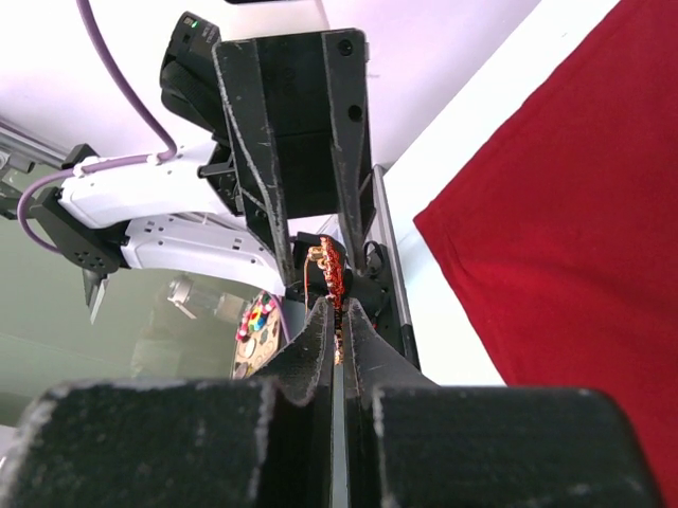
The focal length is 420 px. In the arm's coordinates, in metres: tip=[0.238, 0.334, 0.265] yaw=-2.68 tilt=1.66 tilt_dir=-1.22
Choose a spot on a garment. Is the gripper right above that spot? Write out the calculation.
Garment: at (552, 233)
Going straight down, the gripper lands at: (660, 462)
Offset right in the picture ≈ 0.014 m, after correcting for the viewing angle (in raw pixels, the point is left of the landing spot)
Offset up in the picture ≈ 0.199 m
Picture right, in the arm's axes = (cos(yaw), sin(yaw)) = (cos(-2.68), sin(-2.68)) = (-0.895, -0.445)
Picture up, in the arm's axes = (-sin(yaw), cos(yaw)) = (0.445, -0.895)
Move = offset right × picture right + offset up × picture up = 0.014 × (-0.895, -0.445) + 0.199 × (0.445, -0.895) = (0.076, -0.184) m
Target = tip + move = (0.238, 0.334) + (0.076, -0.184) = (0.314, 0.150) m
Length of the move = √(0.076² + (-0.184)²) = 0.199 m
Lined up (within 0.02 m)? 0.199 ≥ 0.02, so no
